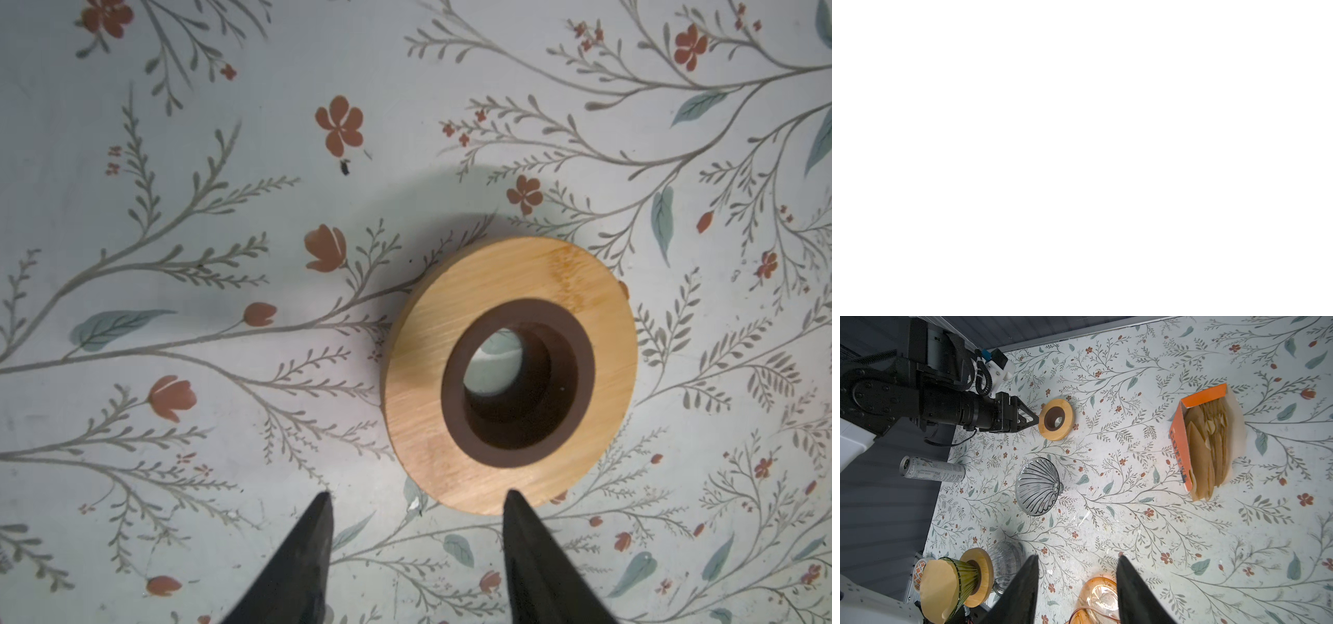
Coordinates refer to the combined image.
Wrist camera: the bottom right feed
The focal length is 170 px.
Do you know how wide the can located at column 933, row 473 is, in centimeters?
5.5 cm

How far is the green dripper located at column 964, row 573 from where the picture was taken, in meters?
0.305 m

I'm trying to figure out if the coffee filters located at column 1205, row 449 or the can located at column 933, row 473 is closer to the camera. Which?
The coffee filters

